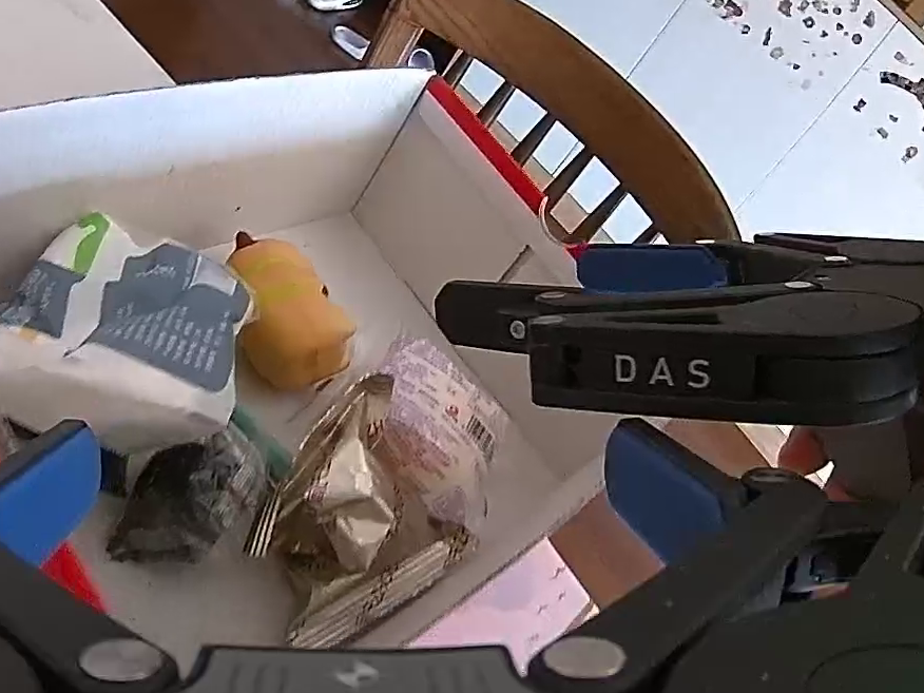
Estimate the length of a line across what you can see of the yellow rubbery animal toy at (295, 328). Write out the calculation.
Real size: about 6.8 cm
Edge pixels: (284, 240), (303, 390)
Apparent size = sqrt((303 - 284)^2 + (390 - 240)^2) = 151 px
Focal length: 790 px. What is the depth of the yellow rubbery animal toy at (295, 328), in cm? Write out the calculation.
Distance from the camera = focal length * real size / apparent size = 790 * 6.8 / 151 = 35.6 cm
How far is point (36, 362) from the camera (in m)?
0.227
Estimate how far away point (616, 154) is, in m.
0.739
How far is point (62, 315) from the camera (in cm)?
26.2
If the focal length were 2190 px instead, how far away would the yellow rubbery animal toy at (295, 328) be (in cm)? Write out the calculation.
Distance from the camera = focal length * real size / apparent size = 2190 * 6.8 / 151 = 98.6 cm
